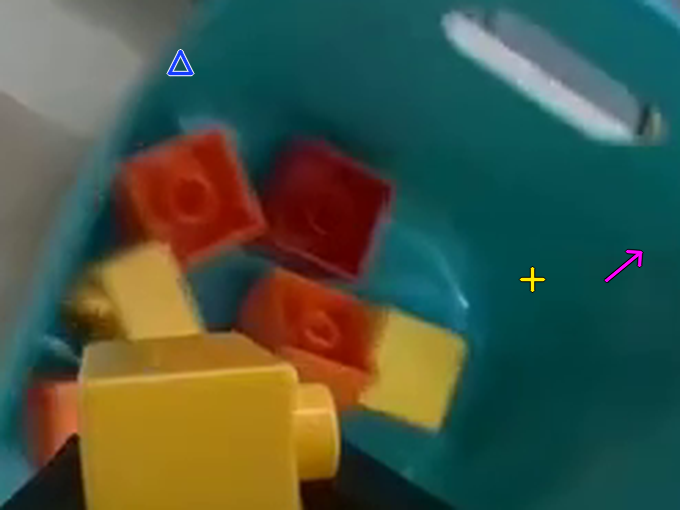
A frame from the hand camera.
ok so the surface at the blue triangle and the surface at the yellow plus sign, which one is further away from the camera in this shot the surface at the yellow plus sign
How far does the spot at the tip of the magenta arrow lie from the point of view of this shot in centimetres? 26.7 cm
